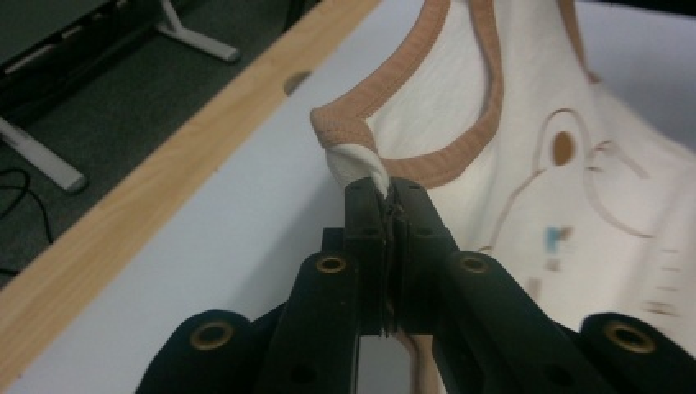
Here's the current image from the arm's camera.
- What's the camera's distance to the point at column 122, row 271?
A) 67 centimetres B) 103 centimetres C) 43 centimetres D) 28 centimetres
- D
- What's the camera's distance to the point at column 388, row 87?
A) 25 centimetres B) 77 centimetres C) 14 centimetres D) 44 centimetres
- C
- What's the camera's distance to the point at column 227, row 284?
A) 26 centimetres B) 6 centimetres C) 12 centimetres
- A
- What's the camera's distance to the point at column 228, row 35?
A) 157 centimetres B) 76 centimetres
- A
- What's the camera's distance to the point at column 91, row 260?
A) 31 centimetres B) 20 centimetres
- A
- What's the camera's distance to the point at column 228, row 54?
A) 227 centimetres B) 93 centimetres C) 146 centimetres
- C
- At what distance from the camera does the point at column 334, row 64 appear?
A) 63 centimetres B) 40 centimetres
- B
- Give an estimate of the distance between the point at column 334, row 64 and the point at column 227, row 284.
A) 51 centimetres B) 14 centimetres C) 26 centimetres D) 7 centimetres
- C
